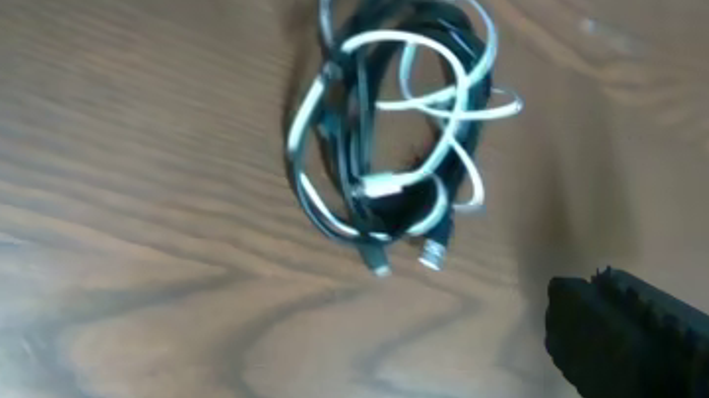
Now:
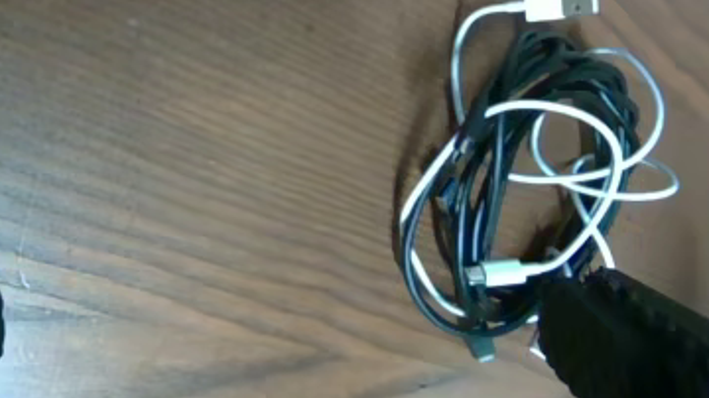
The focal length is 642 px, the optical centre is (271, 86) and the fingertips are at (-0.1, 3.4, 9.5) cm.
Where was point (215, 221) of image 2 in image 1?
[126, 158]
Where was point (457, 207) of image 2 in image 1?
[335, 133]
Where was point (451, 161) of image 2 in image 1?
[325, 94]
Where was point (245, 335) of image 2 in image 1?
[162, 259]
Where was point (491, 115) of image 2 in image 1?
[350, 49]
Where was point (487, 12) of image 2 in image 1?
out of view
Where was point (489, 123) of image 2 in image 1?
[351, 57]
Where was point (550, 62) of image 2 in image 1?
[398, 4]
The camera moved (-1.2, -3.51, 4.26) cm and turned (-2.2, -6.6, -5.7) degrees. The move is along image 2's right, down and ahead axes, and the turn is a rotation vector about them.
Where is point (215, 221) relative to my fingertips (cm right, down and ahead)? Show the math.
In image 1: (126, 158)
Lens distortion: small
Without the rotation = (126, 158) rotated by (2.2, 6.6, 5.7) degrees = (197, 121)
Shift in y = 121 - 221 = -100 px
Pixels from centre = 121 - 86 = 35 px
Depth = (focal length * move down - pixels from centre * move ahead) / shift = (642 * (-3.51) - 35 * 4.26) / (-100) = (-2253.42 - 149.1) / (-100) = -2402.52 / (-100) = 24.0 cm
Right of the camera = (x - centre x) * depth / focal length = (215 - 271) * 24.0 / 642 = -2.1 cm
Down from the camera = (y - centre y) * depth / focal length = (221 - 86) * 24.0 / 642 = 5.0 cm
Offset = (right, down, depth) - fingertips = (-2.1, 5.0, 24.0) - (-0.1, 3.4, 9.5) = (-2.0, 1.6, 14.5) cm
Between the fingers? no
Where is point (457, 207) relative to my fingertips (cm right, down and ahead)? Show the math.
In image 1: (335, 133)
Lens distortion: small
Without the rotation = (335, 133) rotated by (2.2, 6.6, 5.7) degrees = (407, 119)
Shift in y = 119 - 207 = -88 px
Pixels from centre = 119 - 86 = 33 px
Depth = (focal length * move down - pixels from centre * move ahead) / shift = (642 * (-3.51) - 33 * 4.26) / (-88) = (-2253.42 - 140.58) / (-88) = -2394 / (-88) = 27.2 cm
Right of the camera = (x - centre x) * depth / focal length = (457 - 271) * 27.2 / 642 = 7.9 cm
Down from the camera = (y - centre y) * depth / focal length = (207 - 86) * 27.2 / 642 = 5.1 cm
Offset = (right, down, depth) - fingertips = (7.9, 5.1, 27.2) - (-0.1, 3.4, 9.5) = (8.0, 1.7, 17.7) cm
Between the fingers? no
